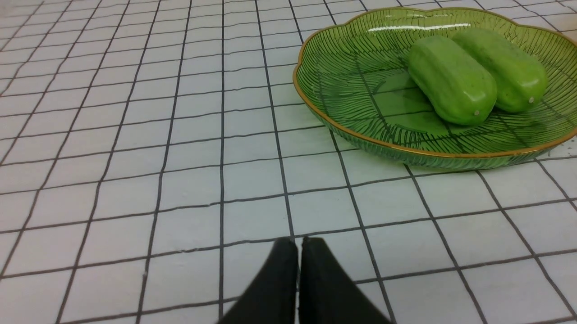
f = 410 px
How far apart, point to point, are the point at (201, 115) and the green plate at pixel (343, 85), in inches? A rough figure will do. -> Approximately 6 inches
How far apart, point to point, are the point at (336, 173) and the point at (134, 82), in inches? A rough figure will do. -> Approximately 10 inches
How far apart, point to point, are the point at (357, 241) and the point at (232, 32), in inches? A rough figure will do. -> Approximately 14 inches
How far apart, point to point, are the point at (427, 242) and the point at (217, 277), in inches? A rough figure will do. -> Approximately 5 inches
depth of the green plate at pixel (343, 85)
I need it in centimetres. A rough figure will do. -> Approximately 40 centimetres
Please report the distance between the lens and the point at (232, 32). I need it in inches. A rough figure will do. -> Approximately 21 inches
